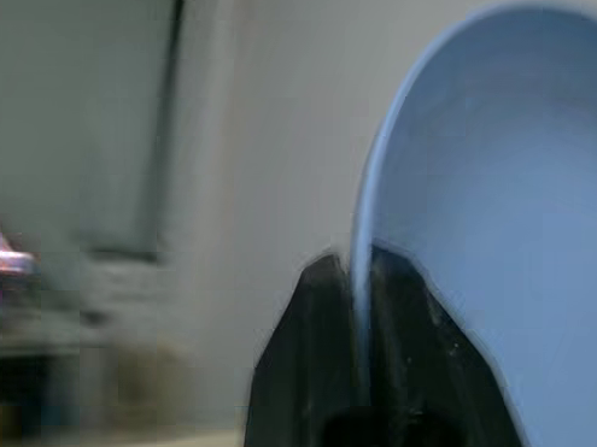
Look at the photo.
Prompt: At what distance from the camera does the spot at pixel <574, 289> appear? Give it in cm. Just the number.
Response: 13.6

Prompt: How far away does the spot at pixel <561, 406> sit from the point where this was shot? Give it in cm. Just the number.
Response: 12.3

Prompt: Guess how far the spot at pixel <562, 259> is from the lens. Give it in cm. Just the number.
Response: 13.7

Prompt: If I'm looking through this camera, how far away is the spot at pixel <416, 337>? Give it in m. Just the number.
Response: 0.068

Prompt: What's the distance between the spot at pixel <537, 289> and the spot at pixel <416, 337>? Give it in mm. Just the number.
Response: 79

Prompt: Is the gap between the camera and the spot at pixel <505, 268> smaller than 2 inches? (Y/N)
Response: N

